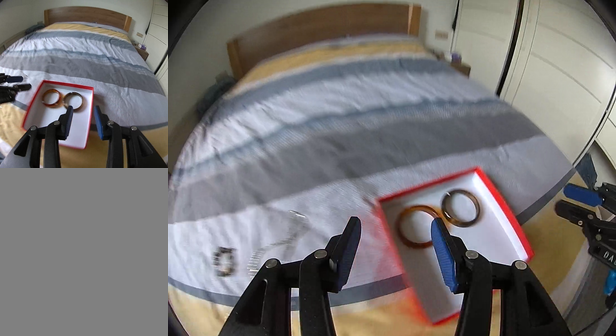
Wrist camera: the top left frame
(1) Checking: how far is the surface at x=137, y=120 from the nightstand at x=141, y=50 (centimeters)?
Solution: 152.8 centimeters
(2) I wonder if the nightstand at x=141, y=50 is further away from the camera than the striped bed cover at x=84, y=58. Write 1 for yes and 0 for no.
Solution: 1
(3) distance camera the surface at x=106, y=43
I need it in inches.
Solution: 27.6 inches
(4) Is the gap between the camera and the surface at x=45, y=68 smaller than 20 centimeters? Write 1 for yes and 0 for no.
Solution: 0
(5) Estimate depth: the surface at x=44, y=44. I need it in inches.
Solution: 23.5 inches
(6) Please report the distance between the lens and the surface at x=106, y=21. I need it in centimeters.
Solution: 114.3 centimeters
